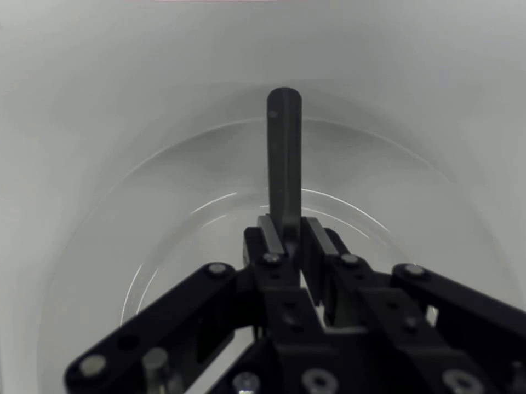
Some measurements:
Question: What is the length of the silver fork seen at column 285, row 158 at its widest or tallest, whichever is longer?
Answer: 0.065m

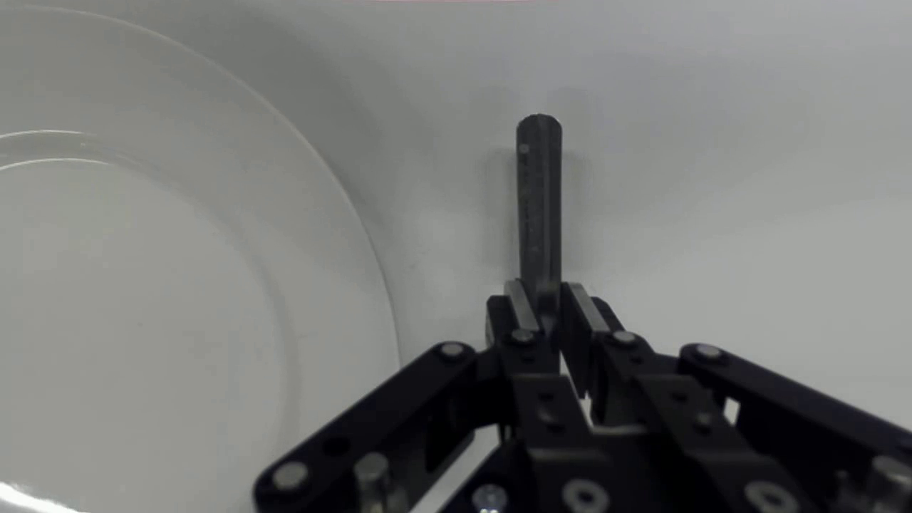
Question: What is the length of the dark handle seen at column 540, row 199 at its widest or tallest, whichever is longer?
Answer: 0.065m

